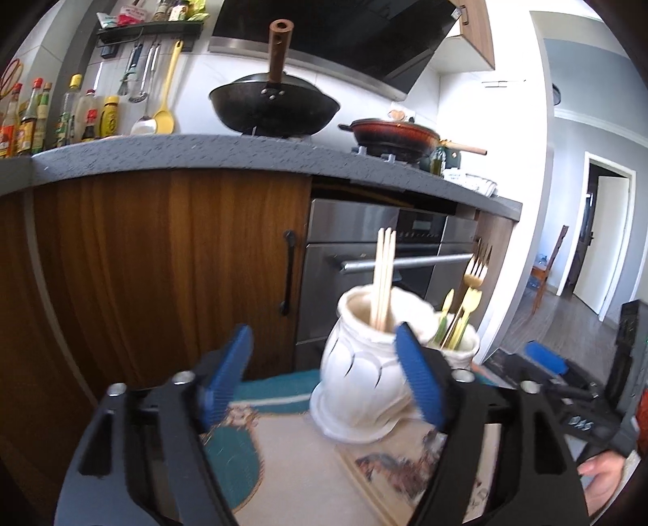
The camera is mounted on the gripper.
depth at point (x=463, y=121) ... 102.0 cm
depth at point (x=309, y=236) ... 41.8 cm
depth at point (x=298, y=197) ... 38.2 cm
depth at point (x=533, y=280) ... 232.9 cm
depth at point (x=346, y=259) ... 47.7 cm
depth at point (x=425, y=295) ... 67.0 cm
